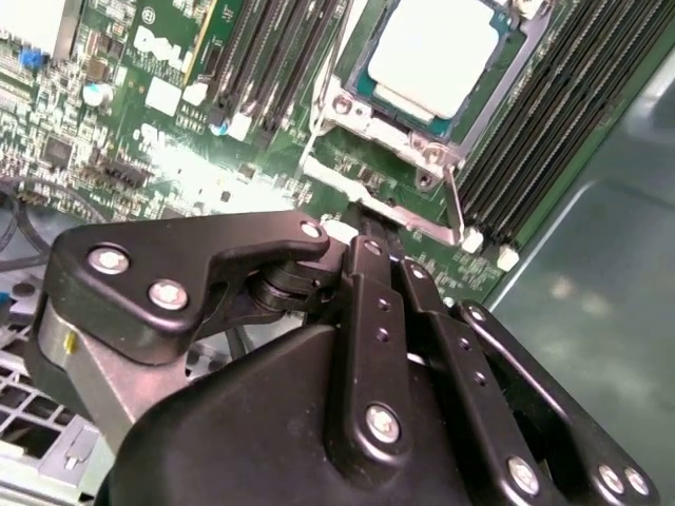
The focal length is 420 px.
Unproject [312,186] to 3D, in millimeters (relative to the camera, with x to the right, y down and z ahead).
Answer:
(-11, -31, 199)

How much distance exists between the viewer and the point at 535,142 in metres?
0.191

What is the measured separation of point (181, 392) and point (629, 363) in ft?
0.461

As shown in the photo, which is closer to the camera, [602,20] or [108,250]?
[108,250]

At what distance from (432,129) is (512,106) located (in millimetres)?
37

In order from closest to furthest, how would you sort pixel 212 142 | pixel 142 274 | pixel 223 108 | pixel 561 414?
pixel 142 274 → pixel 561 414 → pixel 223 108 → pixel 212 142

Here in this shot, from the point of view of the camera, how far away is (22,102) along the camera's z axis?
0.184 metres

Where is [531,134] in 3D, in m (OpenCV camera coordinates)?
(0.088, -0.052, 0.187)

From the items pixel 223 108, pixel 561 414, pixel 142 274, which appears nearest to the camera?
pixel 142 274

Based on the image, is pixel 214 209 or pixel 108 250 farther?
pixel 214 209

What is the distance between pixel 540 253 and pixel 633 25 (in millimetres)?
102

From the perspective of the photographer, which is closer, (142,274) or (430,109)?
(142,274)

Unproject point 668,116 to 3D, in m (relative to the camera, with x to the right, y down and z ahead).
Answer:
(0.135, -0.055, 0.168)

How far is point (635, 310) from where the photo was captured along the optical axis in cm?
14.1

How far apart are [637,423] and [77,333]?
0.490 ft

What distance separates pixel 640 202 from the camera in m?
0.160

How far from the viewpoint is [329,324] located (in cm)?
10.0

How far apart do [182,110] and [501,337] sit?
0.523 feet

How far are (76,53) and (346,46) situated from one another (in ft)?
0.377

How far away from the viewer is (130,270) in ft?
0.231

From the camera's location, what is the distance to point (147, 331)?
6.5 cm

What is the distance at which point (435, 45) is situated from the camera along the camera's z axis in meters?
0.168

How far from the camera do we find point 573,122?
186 millimetres
